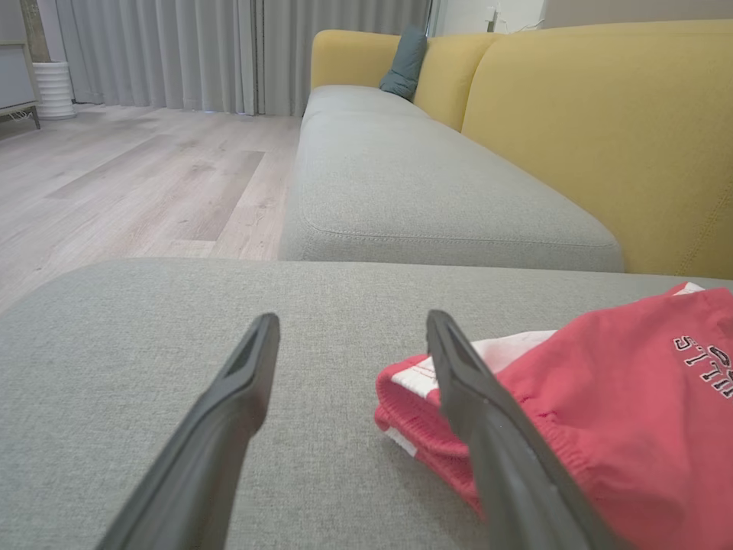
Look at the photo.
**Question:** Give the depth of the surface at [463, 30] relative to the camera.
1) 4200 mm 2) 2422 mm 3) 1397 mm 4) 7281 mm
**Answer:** 2

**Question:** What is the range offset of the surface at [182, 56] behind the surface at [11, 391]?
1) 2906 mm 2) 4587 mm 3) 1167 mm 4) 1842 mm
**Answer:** 1

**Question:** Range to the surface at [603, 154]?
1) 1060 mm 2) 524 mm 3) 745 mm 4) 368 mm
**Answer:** 3

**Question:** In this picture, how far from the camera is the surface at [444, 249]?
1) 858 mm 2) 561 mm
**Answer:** 2

